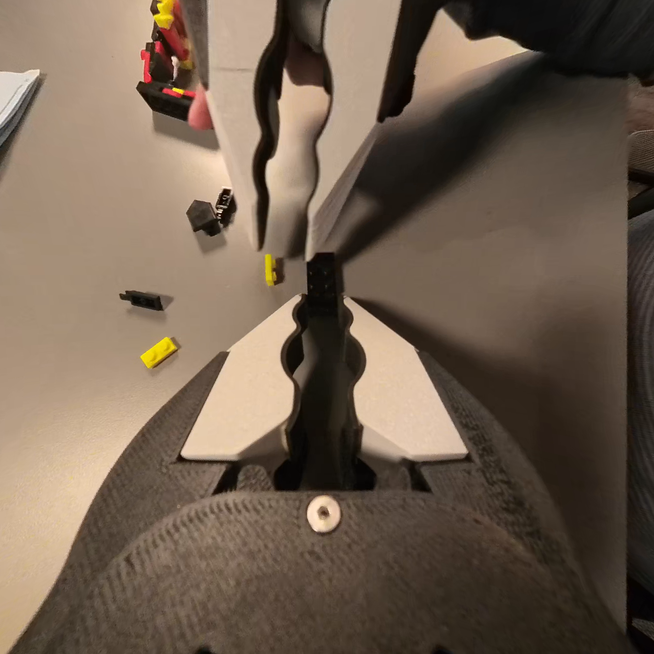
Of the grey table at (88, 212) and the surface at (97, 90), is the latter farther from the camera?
Yes
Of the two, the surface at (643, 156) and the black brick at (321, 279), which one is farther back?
I'd go with the surface at (643, 156).
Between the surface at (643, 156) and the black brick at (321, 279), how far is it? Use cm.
Roughly 46.5 centimetres.
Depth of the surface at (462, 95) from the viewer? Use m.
Approximately 0.201 metres.
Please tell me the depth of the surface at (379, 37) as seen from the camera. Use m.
The camera is 0.098 metres from the surface at (379, 37).
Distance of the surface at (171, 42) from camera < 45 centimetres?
Yes
